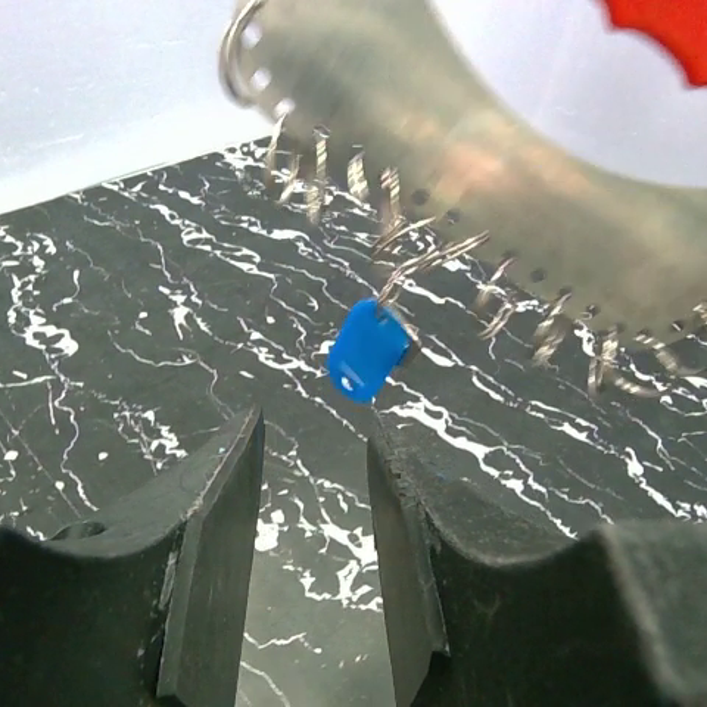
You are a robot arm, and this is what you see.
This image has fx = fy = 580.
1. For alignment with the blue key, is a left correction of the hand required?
no
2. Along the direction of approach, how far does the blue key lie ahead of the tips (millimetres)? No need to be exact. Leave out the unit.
27
